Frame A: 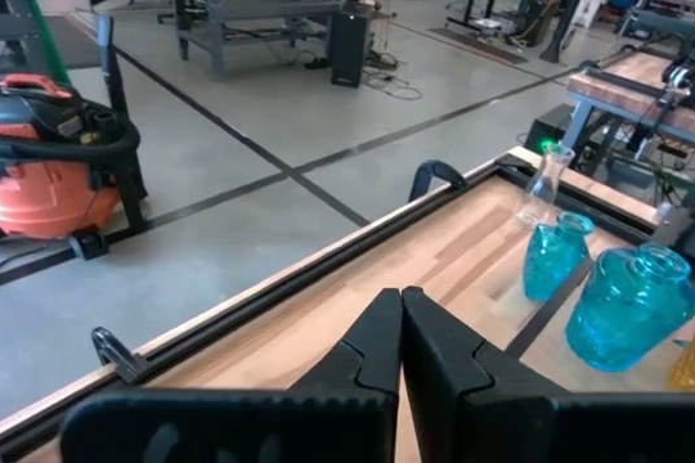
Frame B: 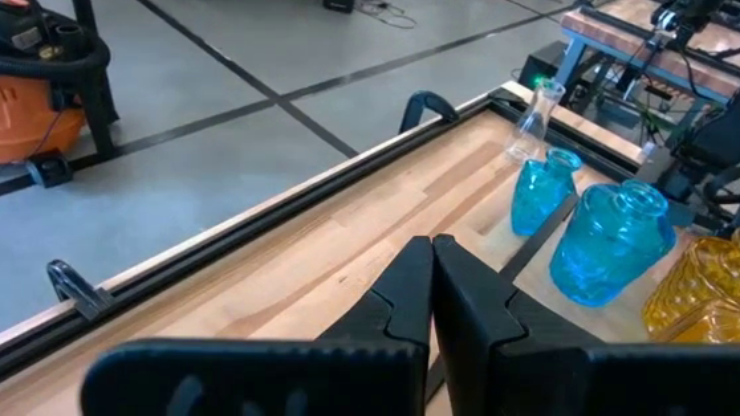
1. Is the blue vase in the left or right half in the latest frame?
Right.
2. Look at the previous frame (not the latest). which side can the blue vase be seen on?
Right.
